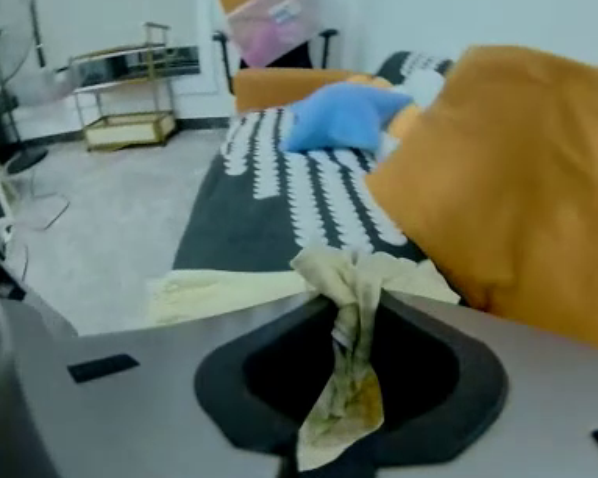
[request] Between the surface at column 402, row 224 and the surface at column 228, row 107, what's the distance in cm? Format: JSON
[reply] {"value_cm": 163.3}
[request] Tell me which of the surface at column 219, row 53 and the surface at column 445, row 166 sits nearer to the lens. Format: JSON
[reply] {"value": "surface at column 445, row 166"}
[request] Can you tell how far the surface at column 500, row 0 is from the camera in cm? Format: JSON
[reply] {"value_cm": 21.9}
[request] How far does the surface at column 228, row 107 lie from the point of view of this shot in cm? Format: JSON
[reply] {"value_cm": 152.3}
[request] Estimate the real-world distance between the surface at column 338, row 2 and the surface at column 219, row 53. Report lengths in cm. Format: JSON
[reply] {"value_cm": 86.4}
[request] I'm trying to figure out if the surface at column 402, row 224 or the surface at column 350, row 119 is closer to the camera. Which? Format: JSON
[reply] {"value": "surface at column 402, row 224"}
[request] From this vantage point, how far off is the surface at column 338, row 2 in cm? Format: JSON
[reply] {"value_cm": 98.2}
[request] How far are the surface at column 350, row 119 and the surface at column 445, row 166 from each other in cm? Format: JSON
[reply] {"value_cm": 28.3}
